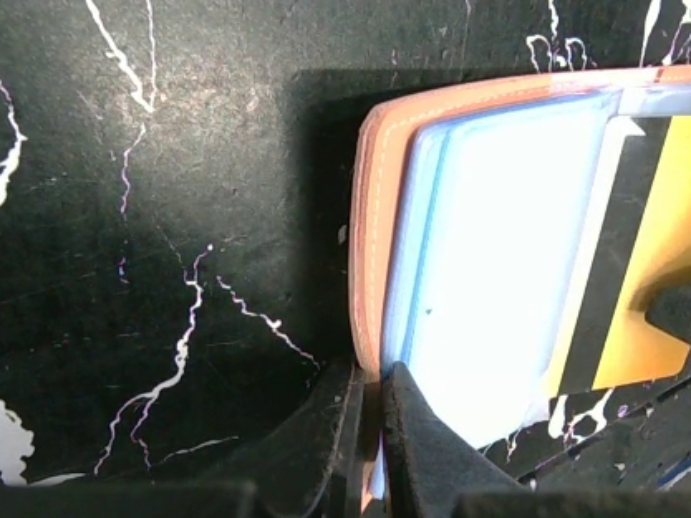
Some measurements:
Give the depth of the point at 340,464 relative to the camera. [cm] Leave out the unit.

8.8

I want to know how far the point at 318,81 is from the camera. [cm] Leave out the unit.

11.5

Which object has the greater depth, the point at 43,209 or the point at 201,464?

point at 201,464

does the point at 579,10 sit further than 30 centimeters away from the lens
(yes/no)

no

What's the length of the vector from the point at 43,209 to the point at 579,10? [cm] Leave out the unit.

11.7

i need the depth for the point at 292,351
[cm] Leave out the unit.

13.7

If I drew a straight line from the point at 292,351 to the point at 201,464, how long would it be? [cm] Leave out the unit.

3.0

